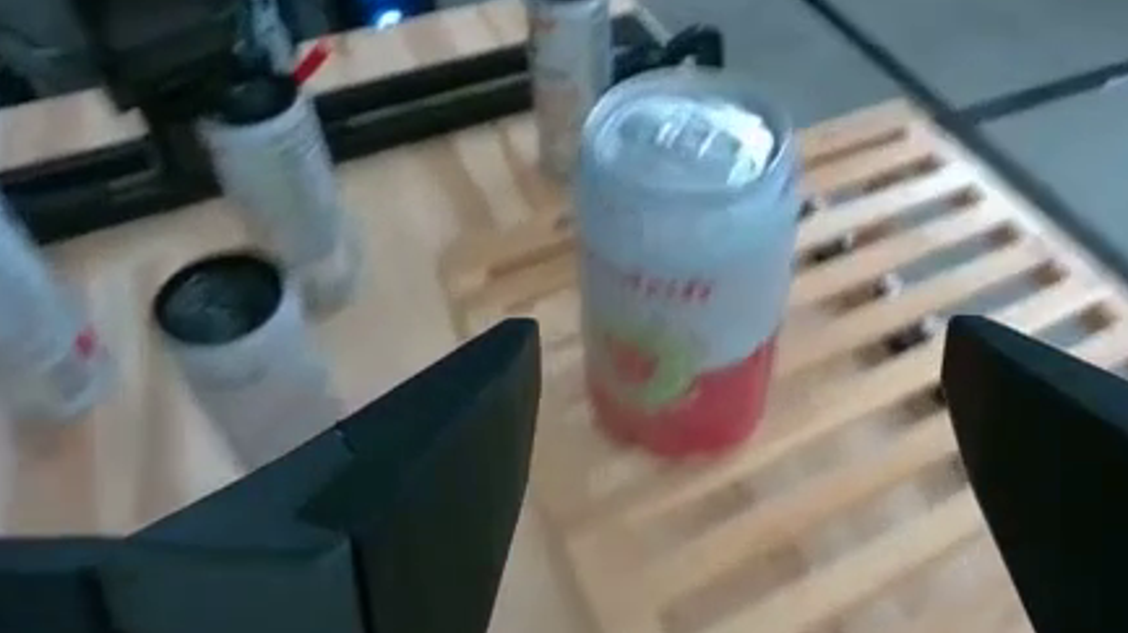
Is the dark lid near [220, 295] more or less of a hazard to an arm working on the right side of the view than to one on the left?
less
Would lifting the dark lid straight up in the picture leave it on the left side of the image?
yes
